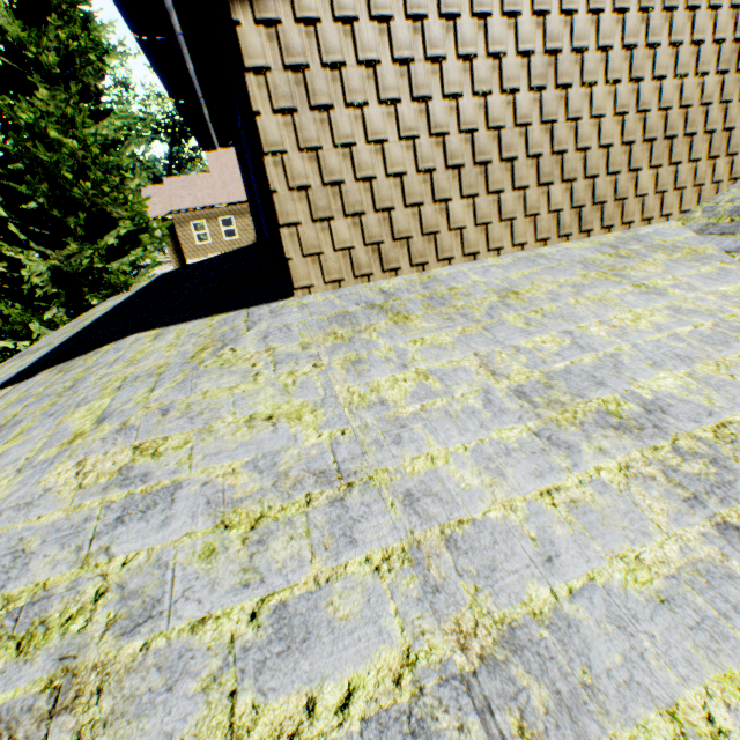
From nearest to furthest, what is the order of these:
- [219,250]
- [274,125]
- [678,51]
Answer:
[274,125]
[678,51]
[219,250]

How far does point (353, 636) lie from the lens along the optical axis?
4.27 feet

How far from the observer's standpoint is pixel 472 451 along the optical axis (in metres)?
1.94

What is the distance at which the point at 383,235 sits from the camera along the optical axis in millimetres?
3758

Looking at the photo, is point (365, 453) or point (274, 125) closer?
point (365, 453)

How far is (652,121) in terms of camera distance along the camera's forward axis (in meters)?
4.23

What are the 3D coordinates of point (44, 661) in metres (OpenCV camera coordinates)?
(-1.15, 1.03, 1.31)

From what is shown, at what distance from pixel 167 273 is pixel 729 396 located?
52.6ft

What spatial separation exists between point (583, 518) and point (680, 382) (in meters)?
1.31

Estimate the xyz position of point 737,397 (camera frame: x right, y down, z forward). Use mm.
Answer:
(2103, 156, 2119)

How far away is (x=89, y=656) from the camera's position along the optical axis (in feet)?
4.31

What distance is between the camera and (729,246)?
3.89 m

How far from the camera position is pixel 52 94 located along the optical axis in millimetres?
10938

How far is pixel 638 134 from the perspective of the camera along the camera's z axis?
167 inches

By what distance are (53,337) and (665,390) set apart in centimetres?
1031

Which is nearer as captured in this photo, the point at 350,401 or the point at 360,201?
the point at 350,401

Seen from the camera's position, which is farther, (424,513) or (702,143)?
(702,143)

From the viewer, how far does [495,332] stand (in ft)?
9.48

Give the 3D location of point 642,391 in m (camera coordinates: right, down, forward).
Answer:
(1.63, 0.13, 2.22)

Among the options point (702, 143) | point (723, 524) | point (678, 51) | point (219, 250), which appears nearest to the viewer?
point (723, 524)

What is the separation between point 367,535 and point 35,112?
48.9ft

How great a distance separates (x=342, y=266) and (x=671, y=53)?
426 centimetres

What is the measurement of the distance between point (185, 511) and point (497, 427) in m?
1.66
